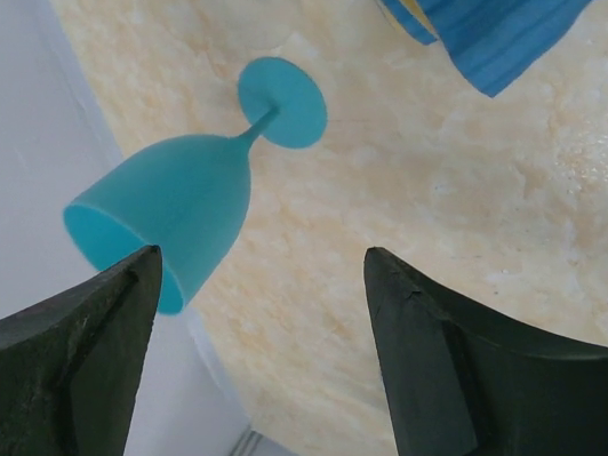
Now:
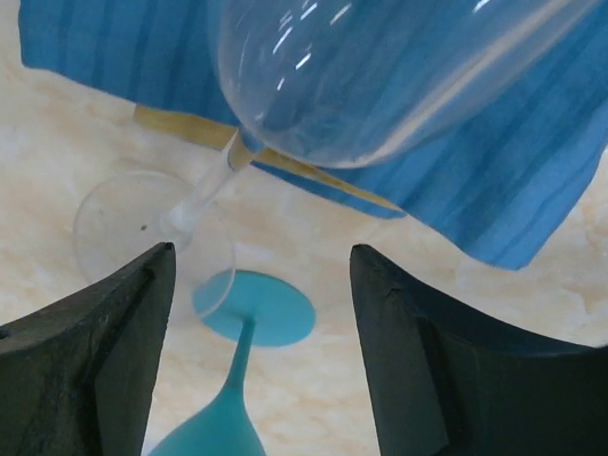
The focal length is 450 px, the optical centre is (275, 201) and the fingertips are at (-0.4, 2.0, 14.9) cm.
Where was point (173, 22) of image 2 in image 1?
out of view
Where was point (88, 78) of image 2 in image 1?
out of view
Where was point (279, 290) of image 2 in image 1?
[308, 92]
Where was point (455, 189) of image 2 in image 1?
[465, 8]
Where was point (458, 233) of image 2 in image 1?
[453, 45]
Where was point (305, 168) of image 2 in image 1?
out of view
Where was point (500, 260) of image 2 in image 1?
[473, 75]
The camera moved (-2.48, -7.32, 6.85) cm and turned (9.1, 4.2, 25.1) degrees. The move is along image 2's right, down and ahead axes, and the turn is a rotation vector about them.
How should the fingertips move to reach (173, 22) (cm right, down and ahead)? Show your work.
In image 1: out of view, so can't triangulate
Depth by eye ≈ 13.1 cm
Right of the camera = (x − centre x) × depth / focal length = (173 − 275) × 13.1 / 450 = -3.0 cm
Down from the camera = (y − centre y) × depth / focal length = (22 − 201) × 13.1 / 450 = -5.2 cm
From the fingertips = (right, down, depth) − fingertips = (-3.0, -5.2, 13.1) − (-0.4, 2.0, 14.9) = (-2.6, -7.2, -1.8) cm
Between the fingers? no
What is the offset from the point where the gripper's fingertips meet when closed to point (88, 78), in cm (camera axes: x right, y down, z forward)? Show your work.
In image 1: out of view, so can't triangulate
Depth by eye ≈ 14.2 cm
Right of the camera = (x − centre x) × depth / focal length = (88 − 275) × 14.2 / 450 = -5.9 cm
Down from the camera = (y − centre y) × depth / focal length = (78 − 201) × 14.2 / 450 = -3.9 cm
From the fingertips = (right, down, depth) − fingertips = (-5.9, -3.9, 14.2) − (-0.4, 2.0, 14.9) = (-5.5, -5.9, -0.7) cm
Between the fingers? no
